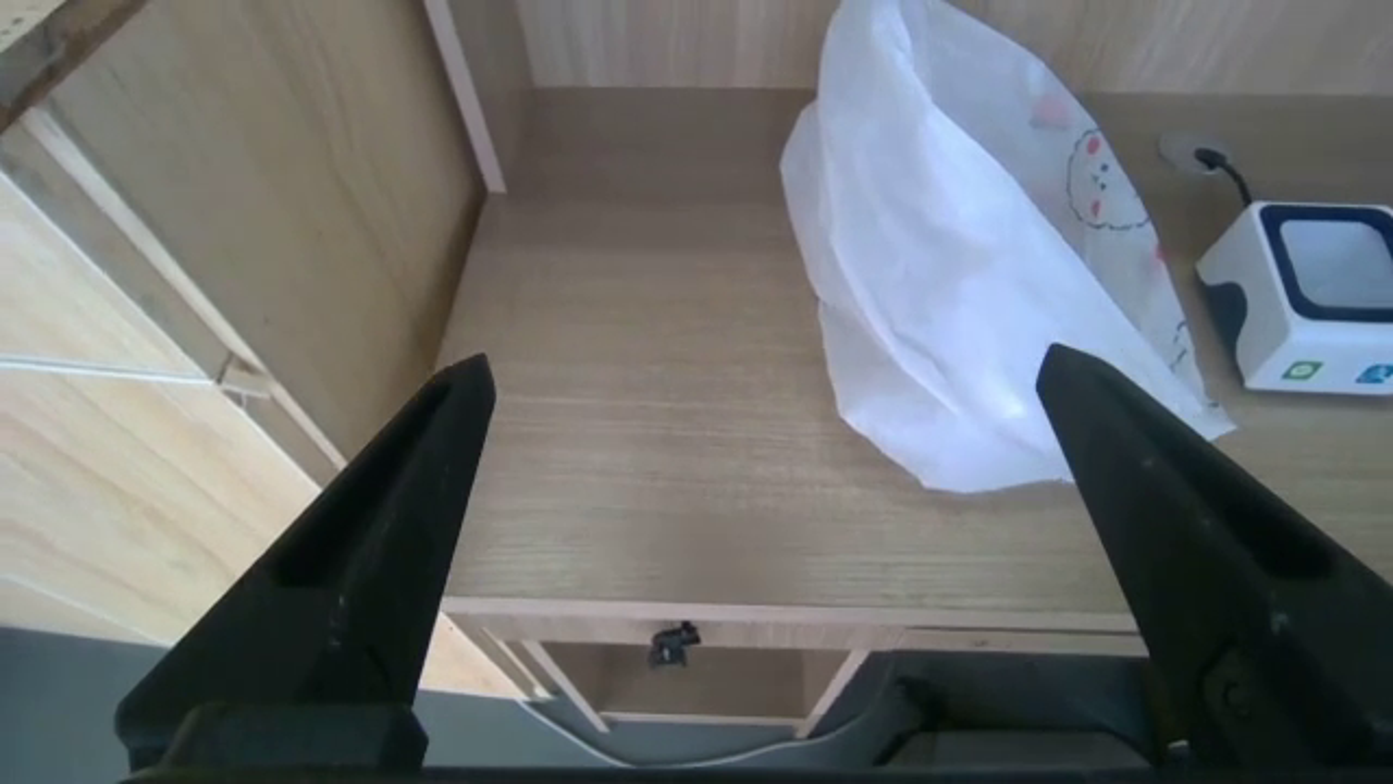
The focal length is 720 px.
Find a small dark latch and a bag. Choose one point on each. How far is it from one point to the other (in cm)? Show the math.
Small dark latch: at (680, 639), depth ≈ 43.4 cm
Bag: at (974, 229), depth ≈ 38.1 cm
Difference across the image ≈ 28.1 cm
Depth difference = 43.4 − 38.1 = 5.3 cm
Total distance = √(difference across the image² + depth difference²) = √(28.1² + 5.3²) = 28.6 cm
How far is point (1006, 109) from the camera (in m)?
0.523
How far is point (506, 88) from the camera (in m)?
0.570
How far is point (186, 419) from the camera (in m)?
0.378
